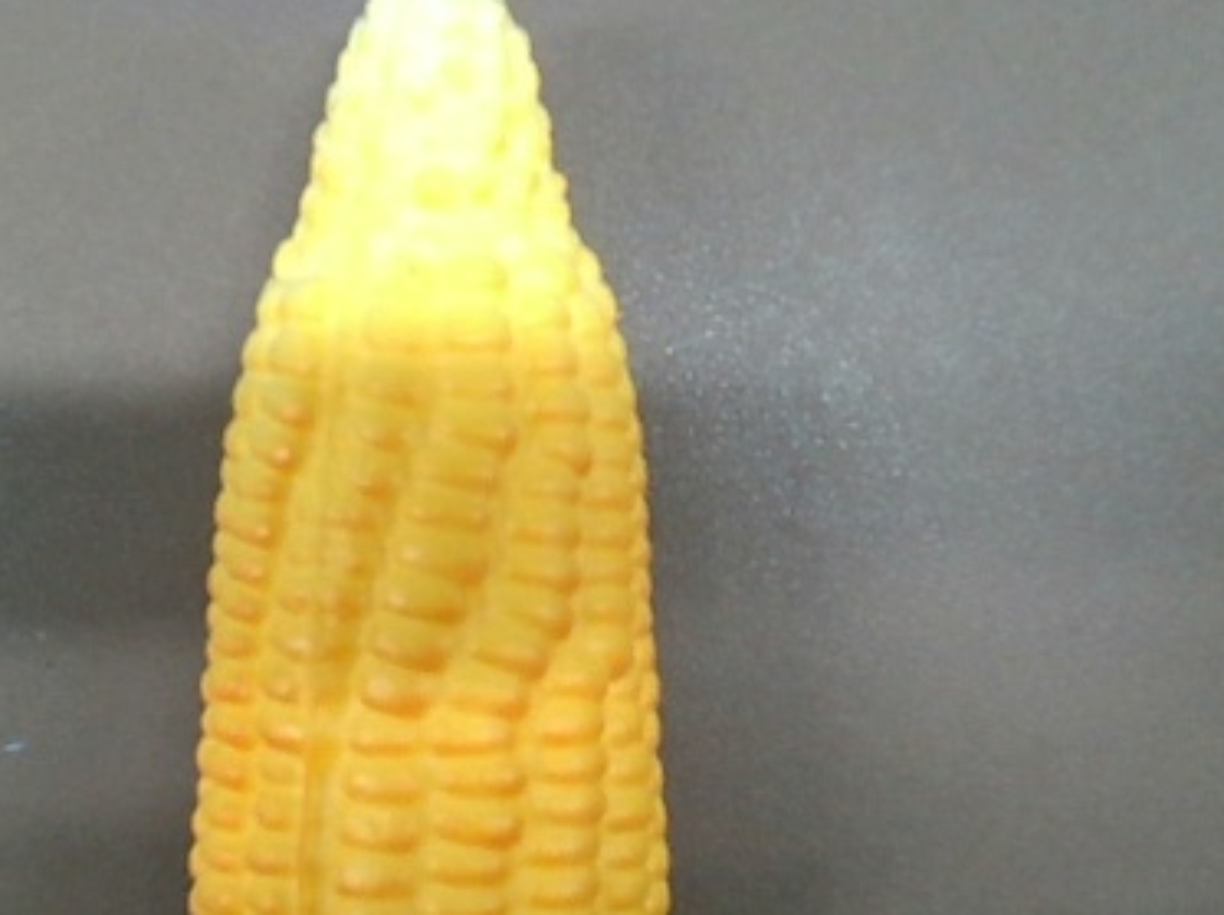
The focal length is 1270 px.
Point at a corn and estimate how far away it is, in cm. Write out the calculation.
Location: (428, 857)
Endpoints: (208, 642), (651, 642)
Apparent span = 651 − 208 = 443 px
Actual span ≈ 4.3 cm
Distance from the camera = focal length × actual span / apparent span = 1270 × 4.3 / 443 = 12.3 cm
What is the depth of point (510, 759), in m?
0.119
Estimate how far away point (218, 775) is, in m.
0.122
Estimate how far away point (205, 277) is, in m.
0.142
